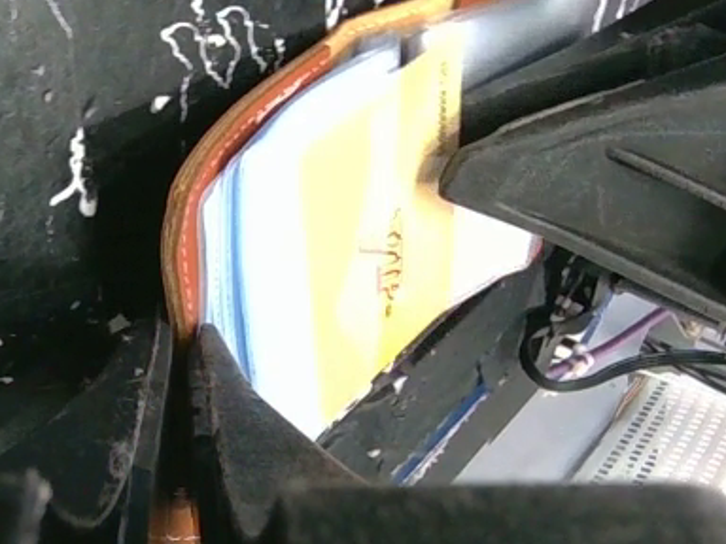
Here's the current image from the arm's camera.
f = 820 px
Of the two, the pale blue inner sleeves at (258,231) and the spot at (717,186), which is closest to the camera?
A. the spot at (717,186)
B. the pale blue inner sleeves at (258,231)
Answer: B
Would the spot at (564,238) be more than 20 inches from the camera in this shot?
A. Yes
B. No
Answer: B
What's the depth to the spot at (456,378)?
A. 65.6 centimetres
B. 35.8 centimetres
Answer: B
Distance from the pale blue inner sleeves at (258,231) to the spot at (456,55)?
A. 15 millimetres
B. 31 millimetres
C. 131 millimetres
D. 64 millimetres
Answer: D
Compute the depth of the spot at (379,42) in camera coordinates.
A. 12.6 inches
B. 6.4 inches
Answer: B
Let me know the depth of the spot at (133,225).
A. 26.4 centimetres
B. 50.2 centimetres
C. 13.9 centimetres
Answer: C
